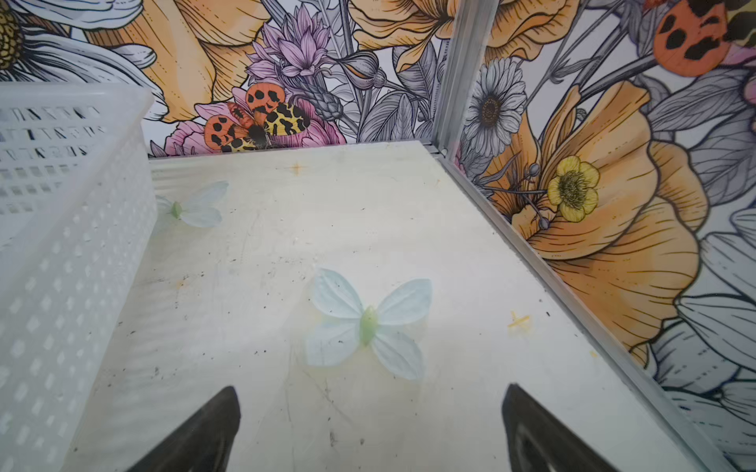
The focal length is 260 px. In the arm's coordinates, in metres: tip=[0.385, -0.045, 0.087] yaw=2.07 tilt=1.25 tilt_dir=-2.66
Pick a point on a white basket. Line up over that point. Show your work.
White basket: pixel (77, 194)
Spot straight below the gripper: (362, 451)
Offset right in the picture ≈ -0.152 m
Offset up in the picture ≈ 0.089 m
Picture right, in the arm's axes = (cos(yaw), sin(yaw)) = (cos(2.07), sin(2.07)) = (-0.479, 0.878)
Picture up, in the arm's axes = (-sin(yaw), cos(yaw)) = (-0.878, -0.479)
Move = offset right × picture right + offset up × picture up = -0.152 × (-0.479, 0.878) + 0.089 × (-0.878, -0.479) = (-0.005, -0.176) m
Target = tip + move = (0.385, -0.045) + (-0.005, -0.176) = (0.380, -0.221) m
Length of the move = √((-0.005)² + (-0.176)²) = 0.176 m
Lined up already (within 0.02 m)? 0.176 ≥ 0.02, so no
